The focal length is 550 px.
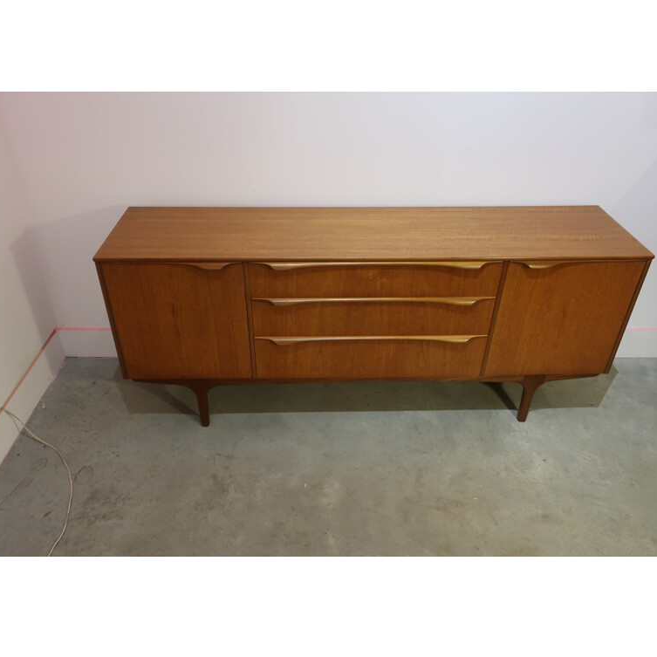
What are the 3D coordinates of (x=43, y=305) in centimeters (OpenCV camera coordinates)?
(-133, -11, 254)

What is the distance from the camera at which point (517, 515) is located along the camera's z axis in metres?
2.03

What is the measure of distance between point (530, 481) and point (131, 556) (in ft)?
4.95

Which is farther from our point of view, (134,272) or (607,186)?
(607,186)

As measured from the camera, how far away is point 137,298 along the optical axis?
200cm

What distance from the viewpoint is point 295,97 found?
2097 mm

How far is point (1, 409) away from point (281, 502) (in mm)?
1194

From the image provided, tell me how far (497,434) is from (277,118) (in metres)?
1.60

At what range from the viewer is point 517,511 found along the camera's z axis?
205 centimetres

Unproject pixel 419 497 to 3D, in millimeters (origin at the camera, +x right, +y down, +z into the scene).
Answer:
(346, 645, 2095)

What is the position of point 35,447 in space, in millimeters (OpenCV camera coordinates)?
(-1206, 488, 2251)

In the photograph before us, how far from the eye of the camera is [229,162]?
2.24m

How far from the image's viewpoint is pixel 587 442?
7.64 ft

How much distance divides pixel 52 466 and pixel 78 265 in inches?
35.2

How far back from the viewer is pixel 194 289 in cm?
199

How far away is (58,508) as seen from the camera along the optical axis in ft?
6.64

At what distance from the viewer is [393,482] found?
2.15 metres

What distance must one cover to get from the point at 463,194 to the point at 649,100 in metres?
0.77

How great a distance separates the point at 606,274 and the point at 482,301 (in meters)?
0.45

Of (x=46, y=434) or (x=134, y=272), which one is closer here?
(x=134, y=272)
